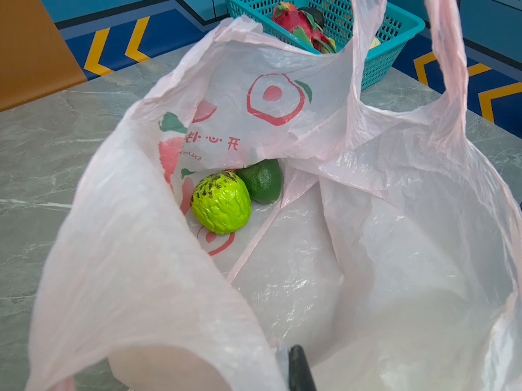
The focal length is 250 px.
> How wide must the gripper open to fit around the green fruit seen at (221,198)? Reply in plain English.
Approximately 6.7 cm.
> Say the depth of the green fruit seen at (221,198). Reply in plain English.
28.6 cm, roughly.
